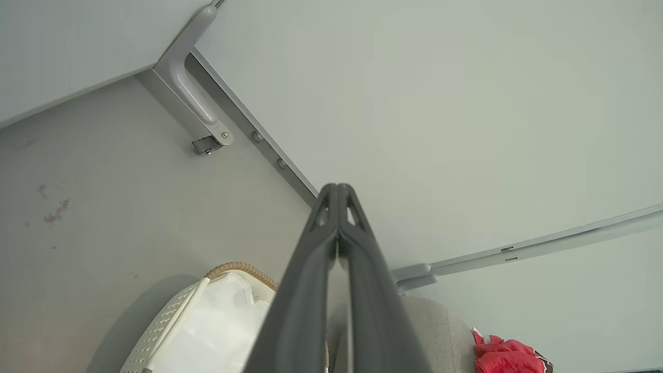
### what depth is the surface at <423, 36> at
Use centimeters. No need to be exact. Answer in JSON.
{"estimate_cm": 49}

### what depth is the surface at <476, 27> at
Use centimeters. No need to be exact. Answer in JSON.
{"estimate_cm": 46}

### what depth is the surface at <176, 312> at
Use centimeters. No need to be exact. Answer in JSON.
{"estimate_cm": 32}

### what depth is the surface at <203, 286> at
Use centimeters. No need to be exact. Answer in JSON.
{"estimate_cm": 35}

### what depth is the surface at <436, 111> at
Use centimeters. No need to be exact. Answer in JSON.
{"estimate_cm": 58}

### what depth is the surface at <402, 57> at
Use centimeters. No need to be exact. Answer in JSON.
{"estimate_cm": 52}

